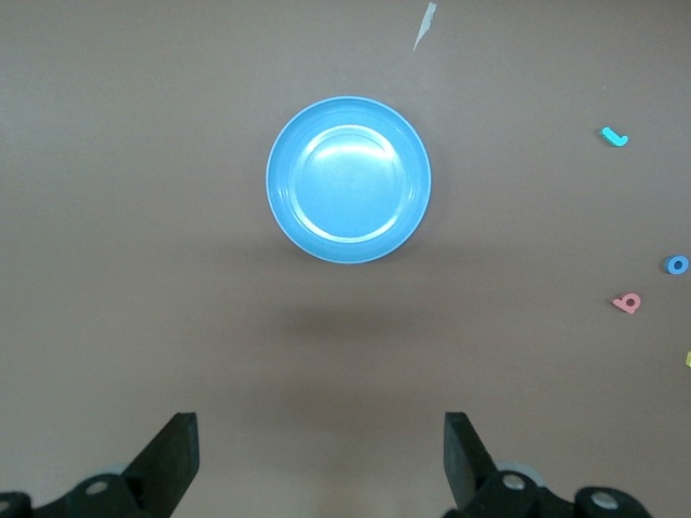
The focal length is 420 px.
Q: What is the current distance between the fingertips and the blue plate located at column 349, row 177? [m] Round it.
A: 0.39 m
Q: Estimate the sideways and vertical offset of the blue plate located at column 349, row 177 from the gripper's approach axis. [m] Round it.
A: right 0.01 m, up 0.14 m
